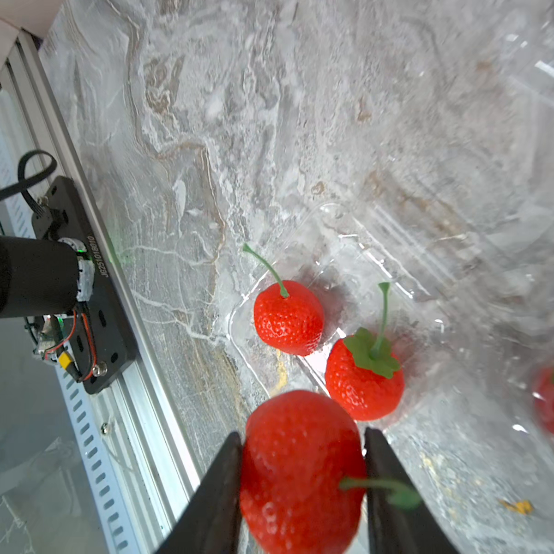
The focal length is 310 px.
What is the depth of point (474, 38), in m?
0.156
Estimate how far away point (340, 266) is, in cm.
18.3
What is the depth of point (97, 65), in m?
0.301
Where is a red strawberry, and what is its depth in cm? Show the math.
Position in the image: (300, 469)
Endpoints: (241, 472), (366, 472)
Size in the image = 366 - 241 = 125 px
Real size ≈ 3.1 cm
Depth = focal length * real size / size in the image = 310 * 3.1 / 125 = 7.7 cm
